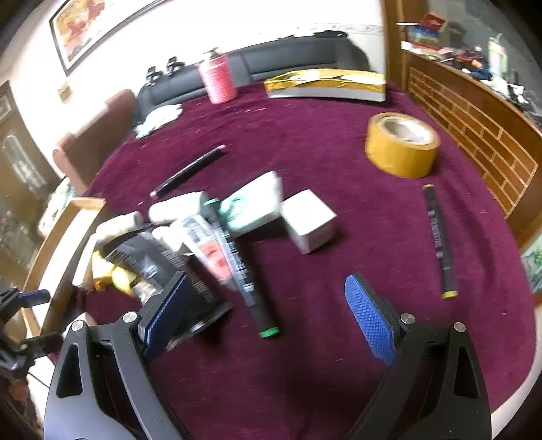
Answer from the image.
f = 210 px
Point to a pink container. If it isn't there, say skip.
Answer:
217,79
Give a pixel on a white cube box, and its distance along the optical axis in millimetres. If it isn't there, say skip.
Answer:
308,223, 182 millimetres
Give the pixel coordinates of a green-capped marker. If it isn't there, say skip.
Answer:
237,261
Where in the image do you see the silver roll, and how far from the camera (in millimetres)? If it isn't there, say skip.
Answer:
skip
Point to the black packet, then give the depth in millimetres. If it isn't there, say skip.
Answer:
149,257, 168 millimetres
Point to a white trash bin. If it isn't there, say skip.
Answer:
skip
